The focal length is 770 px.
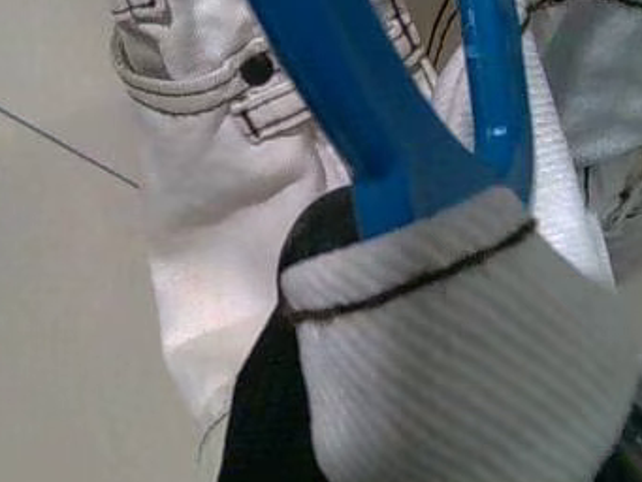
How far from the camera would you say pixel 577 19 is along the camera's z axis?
0.343 ft

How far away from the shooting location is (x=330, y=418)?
67 millimetres

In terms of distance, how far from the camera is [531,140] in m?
0.077

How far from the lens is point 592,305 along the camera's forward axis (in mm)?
70

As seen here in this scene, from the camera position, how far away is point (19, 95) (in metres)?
0.796

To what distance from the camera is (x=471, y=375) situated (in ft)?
0.208

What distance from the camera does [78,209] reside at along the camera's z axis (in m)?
0.763

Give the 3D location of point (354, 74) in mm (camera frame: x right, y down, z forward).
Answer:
(3, -13, 60)

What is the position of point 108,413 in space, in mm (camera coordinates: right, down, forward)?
(-194, 156, 726)

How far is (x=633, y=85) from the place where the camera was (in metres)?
0.120

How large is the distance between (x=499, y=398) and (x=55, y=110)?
2.588 feet

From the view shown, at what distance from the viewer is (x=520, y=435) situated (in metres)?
0.064

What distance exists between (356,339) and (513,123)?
0.028 m

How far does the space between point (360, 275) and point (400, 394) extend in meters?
0.010

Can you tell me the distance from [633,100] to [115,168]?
27.12 inches

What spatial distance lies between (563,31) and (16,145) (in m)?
0.769

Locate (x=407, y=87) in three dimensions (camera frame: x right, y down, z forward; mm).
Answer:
(7, -13, 64)
